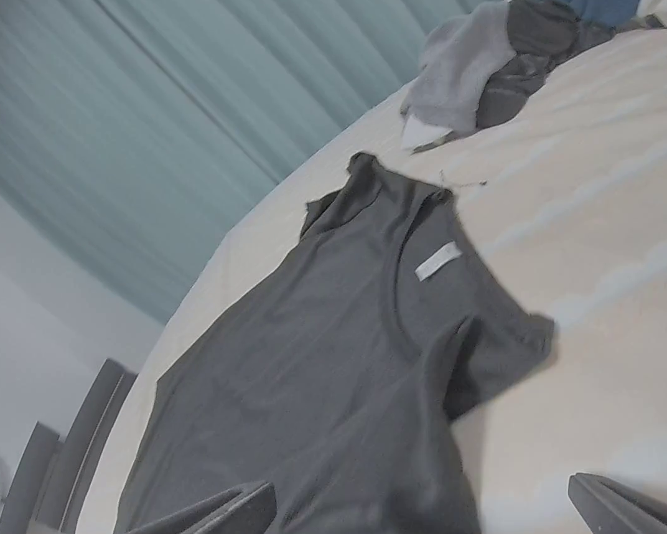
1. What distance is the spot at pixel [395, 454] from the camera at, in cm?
13.5 centimetres.
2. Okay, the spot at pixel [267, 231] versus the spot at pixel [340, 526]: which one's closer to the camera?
The spot at pixel [340, 526].
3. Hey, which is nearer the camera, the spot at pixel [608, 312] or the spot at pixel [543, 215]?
The spot at pixel [608, 312].
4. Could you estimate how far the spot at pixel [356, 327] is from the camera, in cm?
23.4 centimetres.
